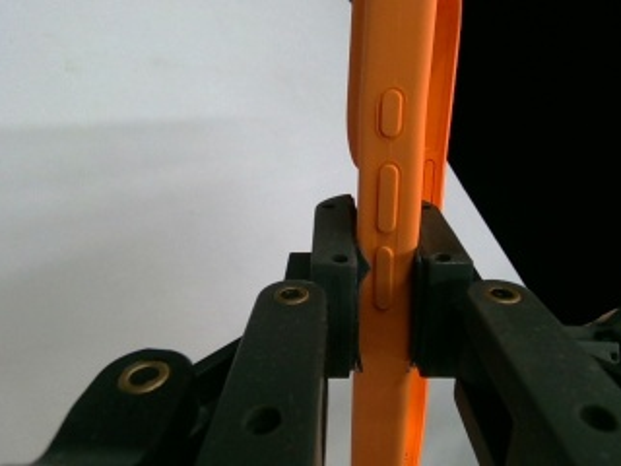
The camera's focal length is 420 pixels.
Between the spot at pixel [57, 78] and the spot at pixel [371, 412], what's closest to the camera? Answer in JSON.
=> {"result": "spot at pixel [371, 412]"}
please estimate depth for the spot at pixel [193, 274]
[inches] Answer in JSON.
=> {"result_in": 8.7}
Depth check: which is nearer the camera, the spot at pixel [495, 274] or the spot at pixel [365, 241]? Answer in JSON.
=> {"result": "spot at pixel [365, 241]"}
